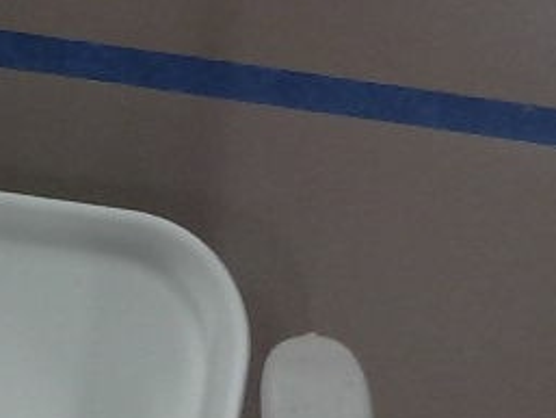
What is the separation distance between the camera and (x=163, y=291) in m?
0.256

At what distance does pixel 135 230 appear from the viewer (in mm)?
254

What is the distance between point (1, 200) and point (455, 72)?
0.126 metres

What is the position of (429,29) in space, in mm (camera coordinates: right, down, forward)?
(42, -50, 277)

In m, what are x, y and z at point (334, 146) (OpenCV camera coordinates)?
(0.015, -0.017, 0.270)

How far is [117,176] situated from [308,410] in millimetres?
129

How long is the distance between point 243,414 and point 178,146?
0.072 meters

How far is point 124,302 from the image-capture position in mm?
256

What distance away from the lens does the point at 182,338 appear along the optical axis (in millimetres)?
256

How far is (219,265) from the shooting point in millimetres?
255

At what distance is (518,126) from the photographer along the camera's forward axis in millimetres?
273

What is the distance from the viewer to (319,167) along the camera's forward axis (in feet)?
0.884

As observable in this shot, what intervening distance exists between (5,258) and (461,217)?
0.120 meters

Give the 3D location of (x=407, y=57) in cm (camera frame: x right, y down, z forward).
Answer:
(3.6, -4.2, 27.6)

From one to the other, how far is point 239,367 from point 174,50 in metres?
0.086

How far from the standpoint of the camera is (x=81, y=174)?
0.867 ft

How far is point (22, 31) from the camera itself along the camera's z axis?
26.9 cm

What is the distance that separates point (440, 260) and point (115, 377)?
9.0 centimetres
